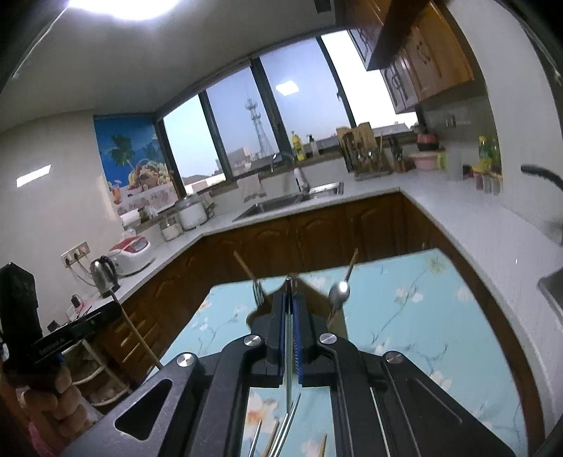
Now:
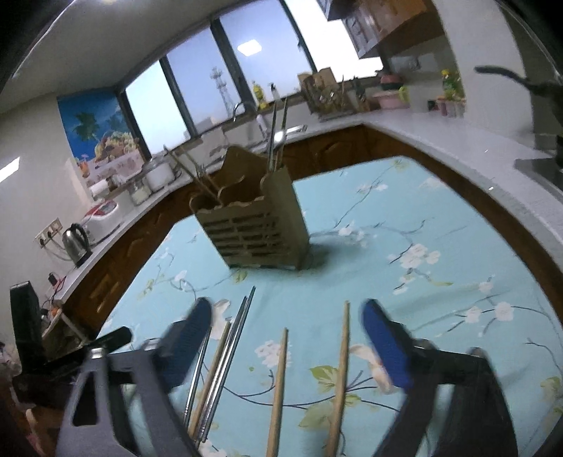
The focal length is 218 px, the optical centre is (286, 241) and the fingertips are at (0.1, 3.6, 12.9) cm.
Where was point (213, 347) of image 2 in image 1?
[264, 440]
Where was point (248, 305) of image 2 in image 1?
[294, 410]
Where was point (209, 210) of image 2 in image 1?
[261, 317]
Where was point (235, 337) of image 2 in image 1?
[284, 435]
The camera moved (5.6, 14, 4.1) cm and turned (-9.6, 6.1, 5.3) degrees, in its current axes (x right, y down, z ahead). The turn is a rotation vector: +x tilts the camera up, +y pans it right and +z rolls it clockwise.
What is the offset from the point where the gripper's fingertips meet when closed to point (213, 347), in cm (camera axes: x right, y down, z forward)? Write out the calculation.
Match in image 1: (264, 440)
Lens distortion: too large to triangulate
Estimated depth ≈ 23.8 cm
Right of the camera ≈ -9.1 cm
Down from the camera ≈ 13.3 cm
Offset = (right, down, depth) − fingertips = (-9.1, 13.3, 23.8) − (0.1, 3.6, 12.9) = (-9.2, 9.7, 10.9) cm
Between the fingers? no
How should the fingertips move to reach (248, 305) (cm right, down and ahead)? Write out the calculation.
Match in image 1: (294, 410)
Lens distortion: too large to triangulate
Estimated depth ≈ 28.3 cm
Right of the camera ≈ -5.1 cm
Down from the camera ≈ 8.6 cm
Offset = (right, down, depth) − fingertips = (-5.1, 8.6, 28.3) − (0.1, 3.6, 12.9) = (-5.2, 5.0, 15.4) cm
Between the fingers? no
